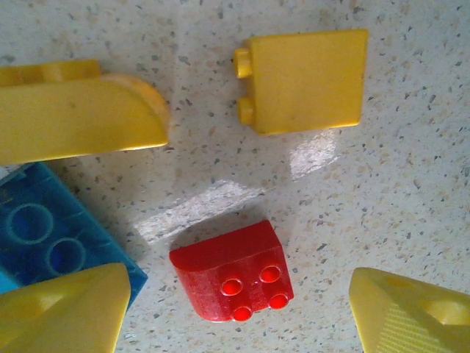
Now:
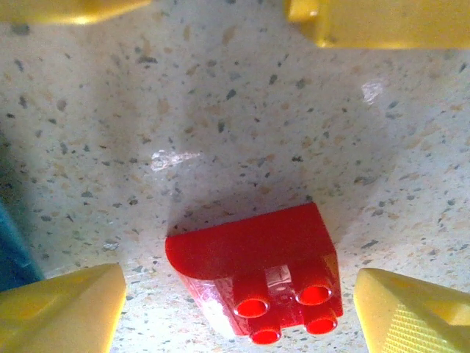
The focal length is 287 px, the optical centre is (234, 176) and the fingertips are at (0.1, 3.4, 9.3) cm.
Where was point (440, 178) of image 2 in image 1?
[351, 194]
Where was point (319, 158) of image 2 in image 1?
[274, 191]
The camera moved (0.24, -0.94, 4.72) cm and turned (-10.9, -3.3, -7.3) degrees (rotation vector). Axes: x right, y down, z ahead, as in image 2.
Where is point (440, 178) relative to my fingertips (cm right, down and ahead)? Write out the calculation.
Match in image 1: (351, 194)
Lens distortion: small
Without the rotation = (351, 194) rotated by (10.9, 3.3, 7.3) degrees = (371, 155)
Parallax in x = 371 - 440 = -69 px
Pixels from centre = 371 - 234 = 137 px
Depth = (focal length * move right - pixels from centre * move ahead) / parallax = (287 * 0.24 - 137 * 4.72) / (-69) = (68.88 - 646.64) / (-69) = -577.76 / (-69) = 8.4 cm
Right of the camera = (x - centre x) * depth / focal length = (440 - 234) * 8.4 / 287 = 6.0 cm
Down from the camera = (y - centre y) * depth / focal length = (178 - 176) * 8.4 / 287 = 0.1 cm
Offset = (right, down, depth) - fingertips = (6.0, 0.1, 8.4) - (0.1, 3.4, 9.3) = (5.9, -3.3, -0.9) cm
Between the fingers? no
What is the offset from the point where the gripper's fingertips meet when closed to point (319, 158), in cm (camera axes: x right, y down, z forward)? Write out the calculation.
Match in image 1: (274, 191)
Lens distortion: small
Without the rotation = (274, 191) rotated by (10.9, 3.3, 7.3) degrees = (293, 142)
Parallax in x = 293 - 319 = -26 px
Pixels from centre = 293 - 234 = 59 px
Depth = (focal length * move right - pixels from centre * move ahead) / parallax = (287 * 0.24 - 59 * 4.72) / (-26) = (68.88 - 278.48) / (-26) = -209.6 / (-26) = 8.1 cm
Right of the camera = (x - centre x) * depth / focal length = (319 - 234) * 8.1 / 287 = 2.4 cm
Down from the camera = (y - centre y) * depth / focal length = (158 - 176) * 8.1 / 287 = -0.5 cm
Offset = (right, down, depth) - fingertips = (2.4, -0.5, 8.1) - (0.1, 3.4, 9.3) = (2.3, -3.9, -1.2) cm
Between the fingers? no
